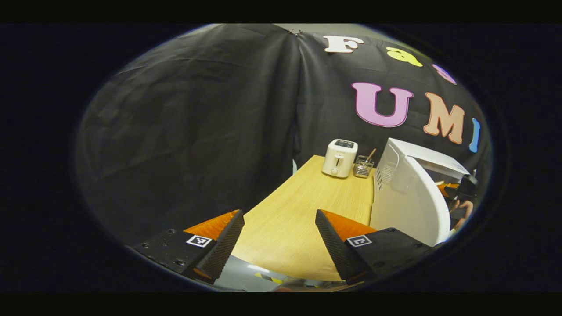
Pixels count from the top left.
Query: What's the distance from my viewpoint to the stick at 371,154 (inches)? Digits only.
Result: 23.1
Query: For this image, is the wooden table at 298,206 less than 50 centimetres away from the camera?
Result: Yes.
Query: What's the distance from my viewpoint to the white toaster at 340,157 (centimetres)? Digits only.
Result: 51.7
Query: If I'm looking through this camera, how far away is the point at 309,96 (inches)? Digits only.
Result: 27.3
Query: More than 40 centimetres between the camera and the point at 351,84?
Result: Yes.
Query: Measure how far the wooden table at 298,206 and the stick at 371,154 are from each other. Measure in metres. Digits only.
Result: 0.478
